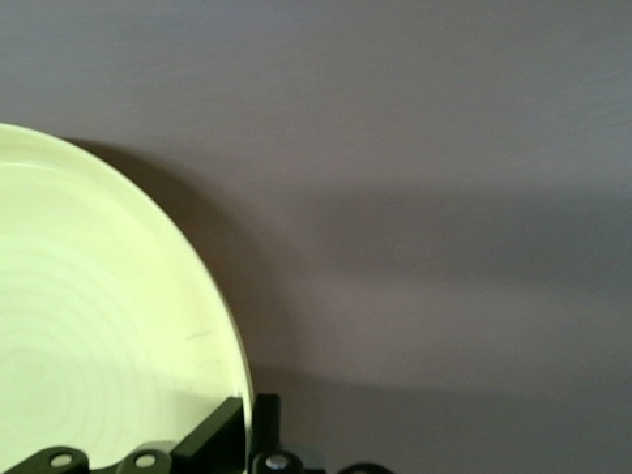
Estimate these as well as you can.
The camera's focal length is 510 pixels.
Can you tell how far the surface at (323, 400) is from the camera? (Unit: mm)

Roughly 175 mm.

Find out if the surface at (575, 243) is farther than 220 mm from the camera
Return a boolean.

False

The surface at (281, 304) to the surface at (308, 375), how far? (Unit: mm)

Roughly 27 mm.

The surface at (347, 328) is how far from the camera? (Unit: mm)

Roughly 171 mm.

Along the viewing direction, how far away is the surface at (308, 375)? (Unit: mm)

Roughly 174 mm.

